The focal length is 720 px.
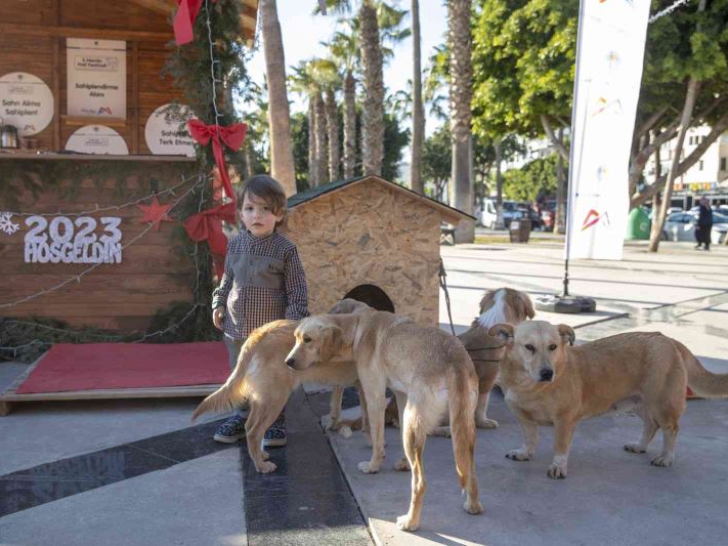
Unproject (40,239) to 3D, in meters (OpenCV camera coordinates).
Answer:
(-3.26, -0.34, 7.21)

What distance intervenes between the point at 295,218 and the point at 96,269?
221 cm

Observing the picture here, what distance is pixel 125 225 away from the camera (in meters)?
7.35

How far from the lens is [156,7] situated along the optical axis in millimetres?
10199

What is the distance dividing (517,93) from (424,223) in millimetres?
18440

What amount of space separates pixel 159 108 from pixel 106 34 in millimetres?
1242

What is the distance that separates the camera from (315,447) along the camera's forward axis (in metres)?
4.97

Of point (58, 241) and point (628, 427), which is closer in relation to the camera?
point (628, 427)

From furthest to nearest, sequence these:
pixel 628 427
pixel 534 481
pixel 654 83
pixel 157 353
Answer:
pixel 654 83, pixel 157 353, pixel 628 427, pixel 534 481

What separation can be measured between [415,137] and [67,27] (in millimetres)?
18224

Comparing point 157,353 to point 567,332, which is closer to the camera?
point 567,332

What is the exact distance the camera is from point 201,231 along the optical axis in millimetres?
6973

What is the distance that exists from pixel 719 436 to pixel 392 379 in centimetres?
273

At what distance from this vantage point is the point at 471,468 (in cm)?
367

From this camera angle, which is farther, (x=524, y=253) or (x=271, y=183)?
(x=524, y=253)

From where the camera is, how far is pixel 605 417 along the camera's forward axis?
19.0ft

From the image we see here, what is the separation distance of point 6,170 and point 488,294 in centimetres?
494

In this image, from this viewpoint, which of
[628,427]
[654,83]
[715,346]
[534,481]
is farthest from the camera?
[654,83]

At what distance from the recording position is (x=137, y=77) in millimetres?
10576

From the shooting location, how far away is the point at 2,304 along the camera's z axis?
7.17 m

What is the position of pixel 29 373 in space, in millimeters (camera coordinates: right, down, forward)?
(-2719, 815, 5811)

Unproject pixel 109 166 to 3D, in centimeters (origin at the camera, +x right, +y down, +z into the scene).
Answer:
(-258, -108, 726)

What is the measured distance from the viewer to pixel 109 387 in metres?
5.54
